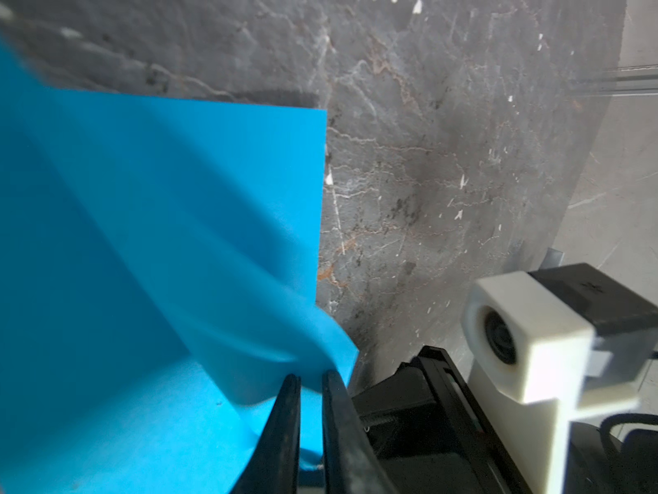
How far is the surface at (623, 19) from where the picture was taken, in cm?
About 40.9 cm.
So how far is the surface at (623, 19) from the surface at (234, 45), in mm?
Roughly 615 mm in a straight line.
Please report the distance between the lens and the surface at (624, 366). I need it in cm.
The camera is 9.1 cm from the surface at (624, 366).
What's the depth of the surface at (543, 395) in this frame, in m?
The surface at (543, 395) sits about 0.096 m away.
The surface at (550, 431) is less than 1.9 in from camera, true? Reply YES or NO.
NO.
